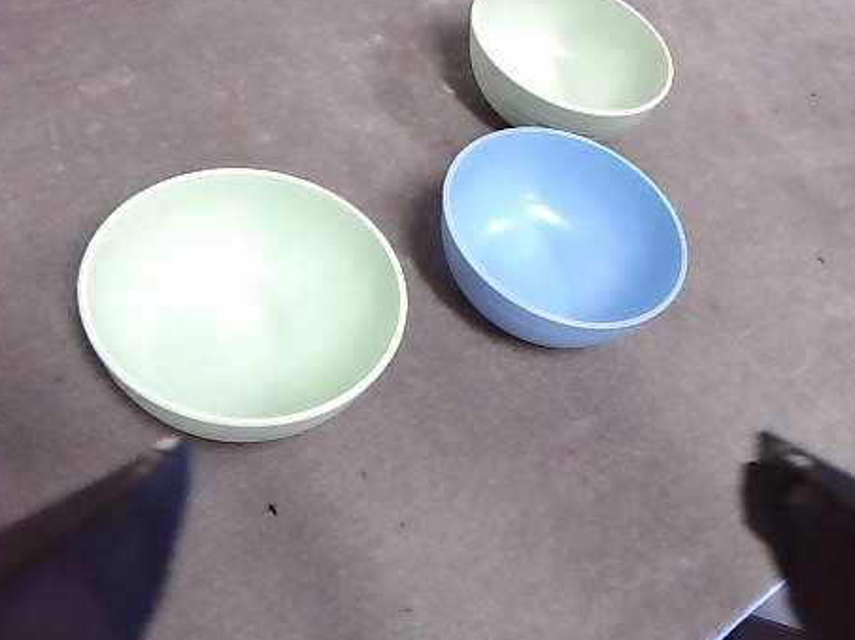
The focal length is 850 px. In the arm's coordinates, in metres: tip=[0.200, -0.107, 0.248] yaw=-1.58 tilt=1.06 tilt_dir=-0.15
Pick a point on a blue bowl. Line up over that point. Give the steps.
Blue bowl: at (561, 235)
Going straight down, the gripper lands: below the image
Gap right in the image ≈ 0.111 m
Gap up in the image ≈ 0.286 m
Image right, in the arm's axes = (cos(yaw), sin(yaw)) = (cos(-1.58), sin(-1.58)) = (-0.009, -1.000)
Image up, in the arm's axes = (-sin(yaw), cos(yaw)) = (1.000, -0.009)
Move = gap right × image right + gap up × image up = 0.111 × (-0.009, -1.000) + 0.286 × (1.000, -0.009) = (0.285, -0.114) m
Goal = tip + move = (0.200, -0.107) + (0.285, -0.114) = (0.485, -0.221) m
Length of the move = √(0.285² + (-0.114)²) = 0.307 m
Lined up before the move (within 0.02 m)? 0.307 ≥ 0.02, so no
